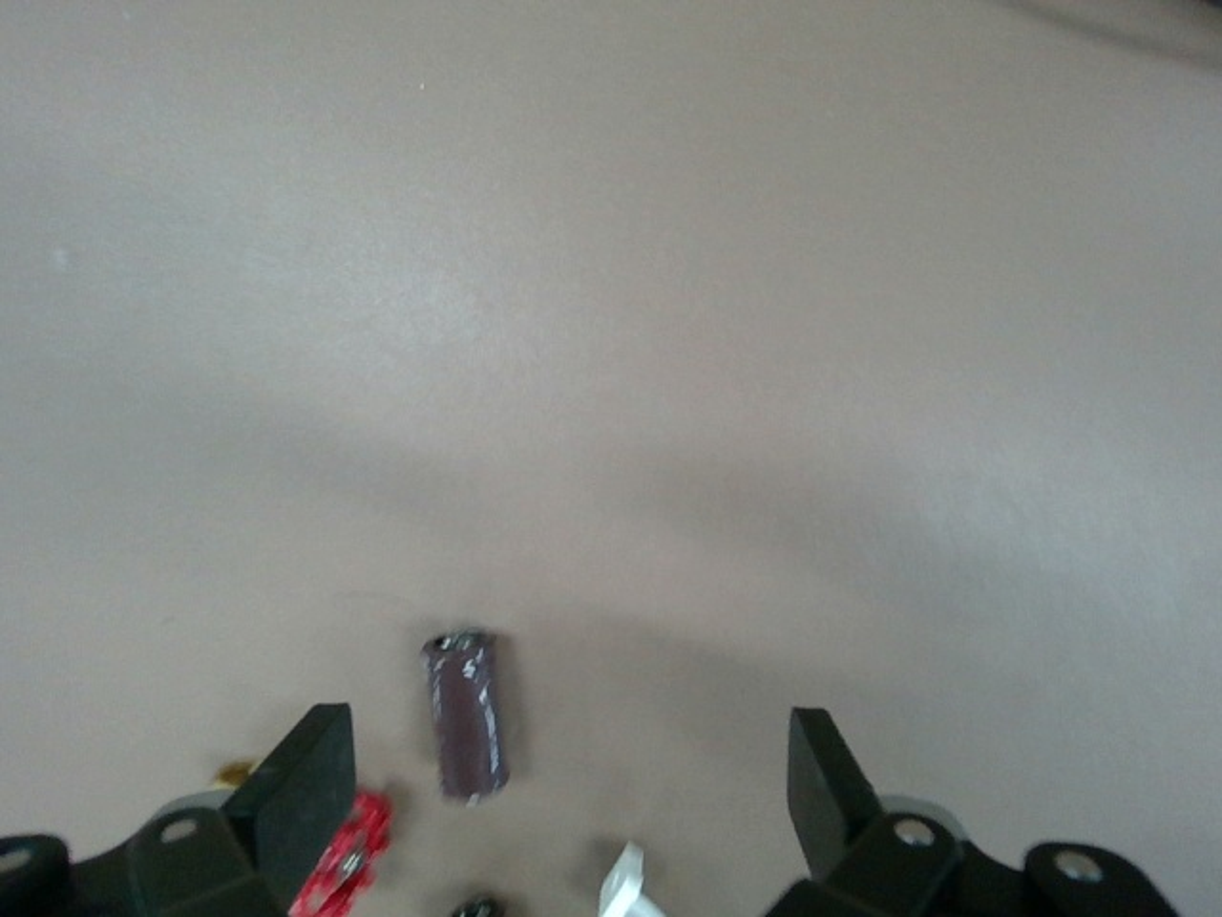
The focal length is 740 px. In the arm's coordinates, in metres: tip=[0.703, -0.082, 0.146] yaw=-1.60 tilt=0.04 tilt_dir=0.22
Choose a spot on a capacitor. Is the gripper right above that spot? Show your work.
Capacitor: pixel (466, 715)
Going straight down, the gripper lands at: (596, 596)
Gap right in the image ≈ -0.052 m
Gap up in the image ≈ -0.044 m
Image right, in the arm's axes = (cos(yaw), sin(yaw)) = (cos(-1.60), sin(-1.60)) = (-0.029, -1.000)
Image up, in the arm's axes = (-sin(yaw), cos(yaw)) = (1.000, -0.029)
Move = gap right × image right + gap up × image up = -0.052 × (-0.029, -1.000) + (-0.044) × (1.000, -0.029) = (-0.042, 0.053) m
Goal = tip + move = (0.703, -0.082) + (-0.042, 0.053) = (0.661, -0.029) m
Distance to move = √((-0.042)² + 0.053²) = 0.068 m
Lined up (within 0.02 m)? 0.068 ≥ 0.02, so no
